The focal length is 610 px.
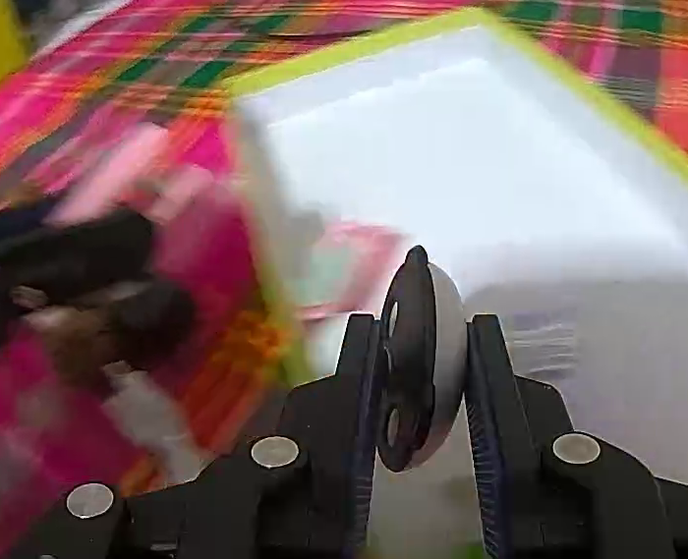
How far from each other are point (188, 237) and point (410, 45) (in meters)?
0.16

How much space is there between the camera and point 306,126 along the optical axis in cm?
31.8

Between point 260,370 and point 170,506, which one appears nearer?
point 170,506

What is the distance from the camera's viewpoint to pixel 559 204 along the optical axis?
23.9 cm

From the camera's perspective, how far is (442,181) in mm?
264

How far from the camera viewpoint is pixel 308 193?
0.28 metres

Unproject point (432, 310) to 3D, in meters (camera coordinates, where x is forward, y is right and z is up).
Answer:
(0.112, 0.016, -0.006)

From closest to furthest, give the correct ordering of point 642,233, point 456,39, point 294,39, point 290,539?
1. point 290,539
2. point 642,233
3. point 456,39
4. point 294,39

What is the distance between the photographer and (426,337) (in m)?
0.11

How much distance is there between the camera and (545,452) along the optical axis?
80 millimetres

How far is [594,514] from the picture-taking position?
67mm

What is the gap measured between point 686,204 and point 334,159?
16.5 centimetres

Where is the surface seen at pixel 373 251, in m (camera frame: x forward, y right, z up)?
(0.214, 0.011, 0.010)

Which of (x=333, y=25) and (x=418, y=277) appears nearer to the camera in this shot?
(x=418, y=277)

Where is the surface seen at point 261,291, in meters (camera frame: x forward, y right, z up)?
(0.244, -0.033, -0.005)

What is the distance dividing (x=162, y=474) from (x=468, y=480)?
0.334ft

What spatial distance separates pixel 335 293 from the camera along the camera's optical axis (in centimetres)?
20.4

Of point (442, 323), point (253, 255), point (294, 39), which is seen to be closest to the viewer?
point (442, 323)

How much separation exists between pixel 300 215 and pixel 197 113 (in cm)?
13.6

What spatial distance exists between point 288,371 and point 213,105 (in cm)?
21.0

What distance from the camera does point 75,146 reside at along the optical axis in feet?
1.20

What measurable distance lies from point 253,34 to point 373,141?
7.63 inches

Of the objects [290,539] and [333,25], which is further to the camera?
[333,25]
